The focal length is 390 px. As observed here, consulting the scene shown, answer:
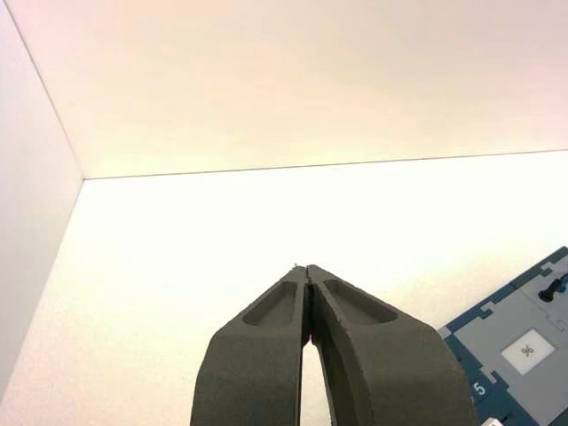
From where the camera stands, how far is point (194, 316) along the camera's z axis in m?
0.399

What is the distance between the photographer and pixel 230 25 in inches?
17.53

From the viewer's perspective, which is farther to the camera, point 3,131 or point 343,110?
point 343,110

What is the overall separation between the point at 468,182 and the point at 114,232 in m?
0.503

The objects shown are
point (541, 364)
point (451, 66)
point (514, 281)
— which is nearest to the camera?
point (541, 364)

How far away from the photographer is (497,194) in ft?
1.822

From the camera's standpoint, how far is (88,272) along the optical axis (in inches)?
17.38

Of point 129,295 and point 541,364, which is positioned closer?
point 541,364

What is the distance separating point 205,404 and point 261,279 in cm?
36.9

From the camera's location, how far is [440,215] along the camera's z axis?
526 millimetres

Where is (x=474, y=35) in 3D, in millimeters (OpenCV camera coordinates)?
(243, -227, 489)

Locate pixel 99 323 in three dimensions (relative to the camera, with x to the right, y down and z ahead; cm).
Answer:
(-19.1, 11.5, 39.6)

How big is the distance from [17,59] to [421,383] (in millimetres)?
518

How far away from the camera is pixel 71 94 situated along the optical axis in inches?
18.97

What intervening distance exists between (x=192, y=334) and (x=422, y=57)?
0.443 m

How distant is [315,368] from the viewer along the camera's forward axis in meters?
0.359

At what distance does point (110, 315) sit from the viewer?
40.2cm

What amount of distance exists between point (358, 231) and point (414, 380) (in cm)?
44.0

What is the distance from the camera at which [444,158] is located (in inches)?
24.46

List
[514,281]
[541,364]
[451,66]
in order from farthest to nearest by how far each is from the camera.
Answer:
1. [451,66]
2. [514,281]
3. [541,364]

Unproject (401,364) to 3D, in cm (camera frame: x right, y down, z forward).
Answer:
(2.3, 2.9, 7.4)

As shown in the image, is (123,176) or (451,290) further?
(123,176)

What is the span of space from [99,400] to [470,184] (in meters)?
0.543
